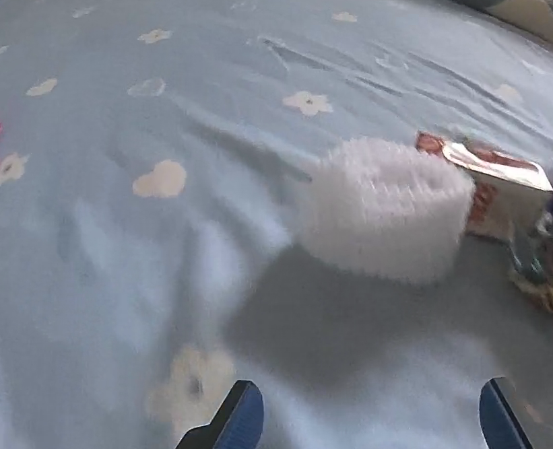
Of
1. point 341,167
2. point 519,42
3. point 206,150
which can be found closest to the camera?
point 341,167

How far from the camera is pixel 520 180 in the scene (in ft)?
0.680

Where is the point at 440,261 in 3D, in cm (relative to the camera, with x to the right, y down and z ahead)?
(8.1, 1.8, 19.5)

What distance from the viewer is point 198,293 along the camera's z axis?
19.5 centimetres

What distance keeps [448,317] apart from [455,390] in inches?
1.64

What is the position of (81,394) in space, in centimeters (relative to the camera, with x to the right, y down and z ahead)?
(-8.6, 6.6, 15.2)

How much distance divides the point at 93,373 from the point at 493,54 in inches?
22.87

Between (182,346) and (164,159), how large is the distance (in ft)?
0.480

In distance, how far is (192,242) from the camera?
22.1 cm

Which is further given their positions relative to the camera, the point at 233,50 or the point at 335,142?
the point at 233,50

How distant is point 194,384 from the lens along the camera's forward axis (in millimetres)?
156

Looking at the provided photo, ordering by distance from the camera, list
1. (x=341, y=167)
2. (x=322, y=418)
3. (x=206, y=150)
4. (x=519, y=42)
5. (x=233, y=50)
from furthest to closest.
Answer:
1. (x=519, y=42)
2. (x=233, y=50)
3. (x=206, y=150)
4. (x=341, y=167)
5. (x=322, y=418)

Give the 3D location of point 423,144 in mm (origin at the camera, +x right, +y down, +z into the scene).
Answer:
(81, -47, 225)

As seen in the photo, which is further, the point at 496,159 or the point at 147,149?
the point at 147,149

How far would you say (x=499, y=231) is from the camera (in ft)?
0.732

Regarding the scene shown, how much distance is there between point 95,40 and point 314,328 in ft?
1.513

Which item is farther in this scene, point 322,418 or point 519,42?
point 519,42

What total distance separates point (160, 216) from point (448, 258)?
0.525ft

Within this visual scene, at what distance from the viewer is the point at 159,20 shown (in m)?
0.489

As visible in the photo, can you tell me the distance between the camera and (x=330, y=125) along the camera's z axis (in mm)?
315

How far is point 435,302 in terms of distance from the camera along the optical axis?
7.65 inches

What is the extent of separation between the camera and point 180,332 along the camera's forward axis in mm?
177

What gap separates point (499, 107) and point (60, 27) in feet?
1.927
